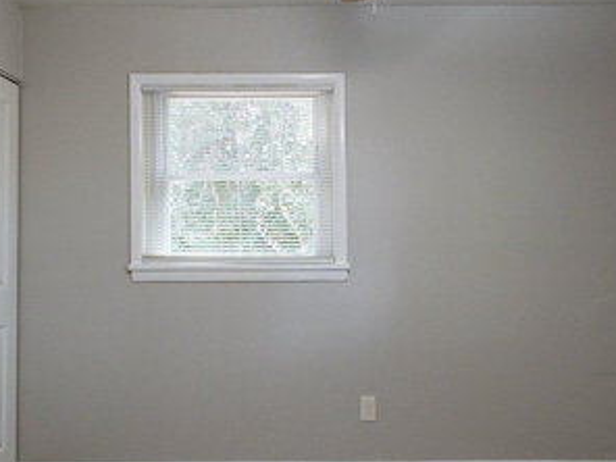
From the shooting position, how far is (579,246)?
340cm

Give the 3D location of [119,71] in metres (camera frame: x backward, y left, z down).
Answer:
(-3.37, 0.95, -0.80)

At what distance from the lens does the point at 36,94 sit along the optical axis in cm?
335

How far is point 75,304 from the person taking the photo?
3.35 meters

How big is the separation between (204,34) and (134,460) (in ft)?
7.10

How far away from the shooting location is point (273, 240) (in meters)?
3.45

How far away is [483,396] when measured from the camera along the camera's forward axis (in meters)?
3.38

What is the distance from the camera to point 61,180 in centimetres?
335

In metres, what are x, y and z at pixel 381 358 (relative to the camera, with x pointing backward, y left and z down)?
(-3.39, -0.37, 0.64)

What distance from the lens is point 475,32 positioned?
11.2 feet

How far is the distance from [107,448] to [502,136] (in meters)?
2.52

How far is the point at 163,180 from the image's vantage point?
3436 mm

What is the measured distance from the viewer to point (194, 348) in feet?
11.1

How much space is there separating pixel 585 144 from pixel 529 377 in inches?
47.1

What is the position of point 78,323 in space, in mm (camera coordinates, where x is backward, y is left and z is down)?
(-3350, 1154, 464)

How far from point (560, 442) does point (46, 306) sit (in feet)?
8.70

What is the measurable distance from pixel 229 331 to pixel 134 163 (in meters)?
0.97

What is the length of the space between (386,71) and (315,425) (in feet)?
5.94
